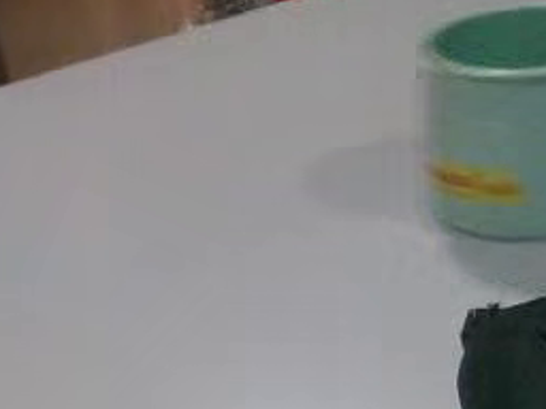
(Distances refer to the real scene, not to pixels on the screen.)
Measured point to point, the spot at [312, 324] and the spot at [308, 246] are 5.7 cm apart.
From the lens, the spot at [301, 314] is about 37.8 cm away.
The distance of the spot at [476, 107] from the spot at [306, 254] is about 10.2 cm.
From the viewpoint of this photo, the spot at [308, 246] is 41.9 cm away.
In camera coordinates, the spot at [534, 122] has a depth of 36.1 cm.
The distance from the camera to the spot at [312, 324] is 37.1 cm.
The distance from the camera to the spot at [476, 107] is 36.2 cm.
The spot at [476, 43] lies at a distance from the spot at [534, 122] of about 6.1 cm.
